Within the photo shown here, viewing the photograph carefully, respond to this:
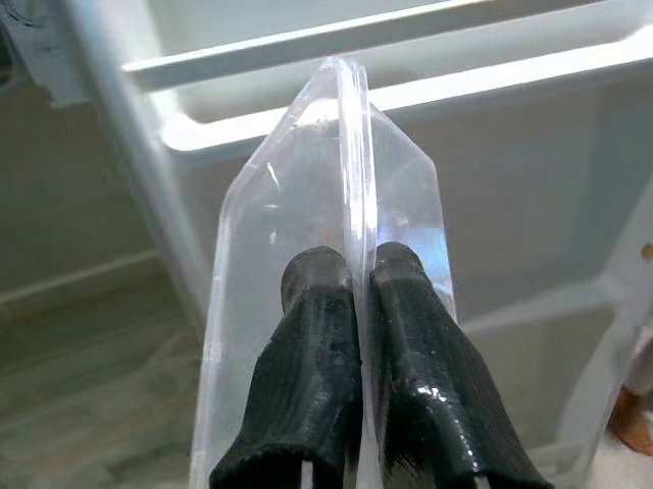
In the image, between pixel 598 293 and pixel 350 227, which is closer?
pixel 350 227

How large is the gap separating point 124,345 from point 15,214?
1.042 ft

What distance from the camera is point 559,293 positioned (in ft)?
1.176

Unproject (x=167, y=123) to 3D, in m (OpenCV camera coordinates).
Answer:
(-0.081, -0.058, 0.212)

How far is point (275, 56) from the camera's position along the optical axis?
8.07 inches

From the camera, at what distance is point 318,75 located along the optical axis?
154 mm

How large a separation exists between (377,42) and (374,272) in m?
0.171

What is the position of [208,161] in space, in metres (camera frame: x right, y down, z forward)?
(-0.063, -0.041, 0.221)

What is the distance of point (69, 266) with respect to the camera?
32.04 inches

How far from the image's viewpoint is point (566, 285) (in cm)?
35.4

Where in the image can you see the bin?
(307,214)

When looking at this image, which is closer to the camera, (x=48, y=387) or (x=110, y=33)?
(x=110, y=33)

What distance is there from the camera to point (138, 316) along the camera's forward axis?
817 mm

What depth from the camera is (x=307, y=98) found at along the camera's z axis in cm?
15.8

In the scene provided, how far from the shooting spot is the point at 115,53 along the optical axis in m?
0.192

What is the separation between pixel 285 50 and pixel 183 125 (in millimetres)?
65

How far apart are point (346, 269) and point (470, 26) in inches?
7.78

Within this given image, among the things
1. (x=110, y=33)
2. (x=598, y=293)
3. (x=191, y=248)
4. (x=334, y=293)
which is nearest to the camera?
(x=334, y=293)
